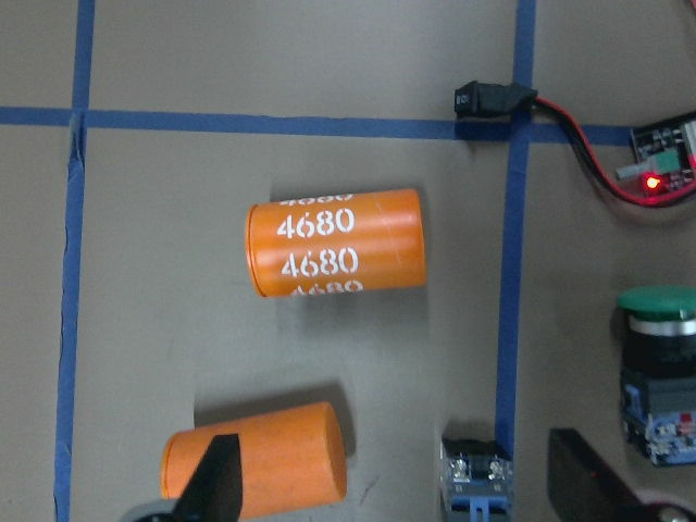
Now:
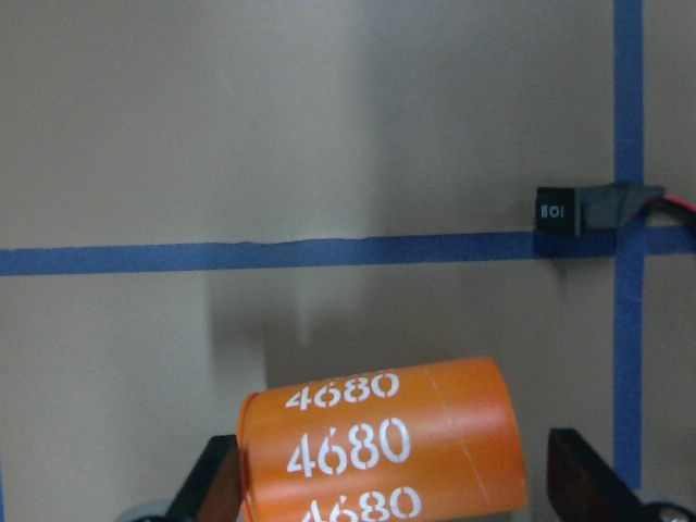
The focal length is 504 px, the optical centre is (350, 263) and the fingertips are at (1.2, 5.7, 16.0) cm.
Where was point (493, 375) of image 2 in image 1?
[413, 197]
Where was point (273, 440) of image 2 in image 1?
[269, 225]
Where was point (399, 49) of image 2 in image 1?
out of view
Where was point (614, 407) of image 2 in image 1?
[503, 246]
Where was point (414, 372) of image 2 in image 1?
[364, 192]
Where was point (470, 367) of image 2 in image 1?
[400, 193]
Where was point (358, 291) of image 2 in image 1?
[335, 154]
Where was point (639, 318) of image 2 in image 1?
[524, 184]
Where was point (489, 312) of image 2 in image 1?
[423, 174]
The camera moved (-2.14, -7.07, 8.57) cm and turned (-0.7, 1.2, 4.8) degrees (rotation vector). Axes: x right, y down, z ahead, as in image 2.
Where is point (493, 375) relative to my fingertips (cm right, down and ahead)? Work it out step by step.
Match in image 1: (413, 197)
Lens distortion: small
Without the rotation = (413, 197) rotated by (0.7, -1.2, -4.8) degrees = (396, 186)
Disparity in y = 186 - 375 = -189 px
Pixels from centre = 186 - 263 = -77 px
Depth = (focal length × move down - pixels from centre × move ahead) / disparity = (504 × (-7.07) - (-77) × 8.57) / (-189) = (-3563.28 - (-659.89)) / (-189) = -2903.39 / (-189) = 15.4 cm
Right of the camera = (x - centre x) × depth / focal length = (493 - 350) × 15.4 / 504 = 4.4 cm
Down from the camera = (y - centre y) × depth / focal length = (375 - 263) × 15.4 / 504 = 3.4 cm
Offset = (right, down, depth) - fingertips = (4.4, 3.4, 15.4) - (1.2, 5.7, 16.0) = (3.2, -2.3, -0.6) cm
Between the fingers? no
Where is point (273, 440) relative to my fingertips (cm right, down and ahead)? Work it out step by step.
Match in image 1: (269, 225)
Lens distortion: small
Without the rotation = (269, 225) rotated by (0.7, -1.2, -4.8) degrees = (255, 226)
Disparity in y = 226 - 440 = -214 px
Pixels from centre = 226 - 263 = -37 px
Depth = (focal length × move down - pixels from centre × move ahead) / disparity = (504 × (-7.07) - (-37) × 8.57) / (-214) = (-3563.28 - (-317.09)) / (-214) = -3246.19 / (-214) = 15.2 cm
Right of the camera = (x - centre x) × depth / focal length = (273 - 350) × 15.2 / 504 = -2.3 cm
Down from the camera = (y - centre y) × depth / focal length = (440 - 263) × 15.2 / 504 = 5.3 cm
Offset = (right, down, depth) - fingertips = (-2.3, 5.3, 15.2) - (1.2, 5.7, 16.0) = (-3.5, -0.4, -0.8) cm
Between the fingers? maybe
